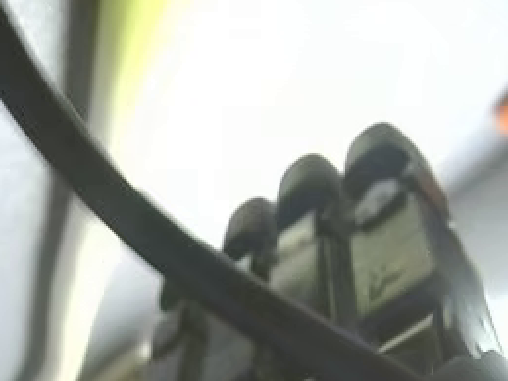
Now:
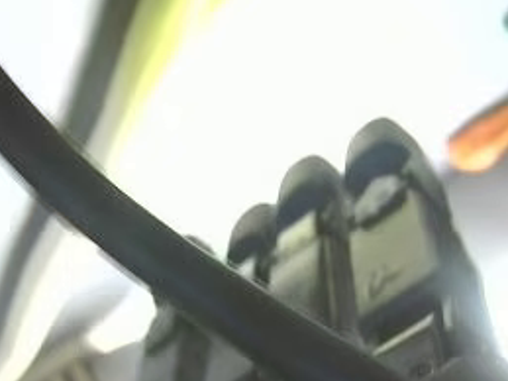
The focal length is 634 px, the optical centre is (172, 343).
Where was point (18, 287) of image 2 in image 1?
[52, 295]
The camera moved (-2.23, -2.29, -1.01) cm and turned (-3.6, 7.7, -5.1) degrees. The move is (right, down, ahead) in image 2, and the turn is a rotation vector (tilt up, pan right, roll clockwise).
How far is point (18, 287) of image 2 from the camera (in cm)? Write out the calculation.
In image 1: (52, 295)
Lens distortion: small
Without the rotation = (52, 295) rotated by (3.6, -7.7, 5.1) degrees = (-33, 237)
Disparity in x = -33 - 18 = -51 px
Pixels from centre = -33 - 172 = -205 px
Depth = (focal length * move right - pixels from centre * move ahead) / disparity = (634 * (-2.23) - (-205) * (-1.01)) / (-51) = (-1413.82 - 207.05) / (-51) = -1620.87 / (-51) = 31.8 cm
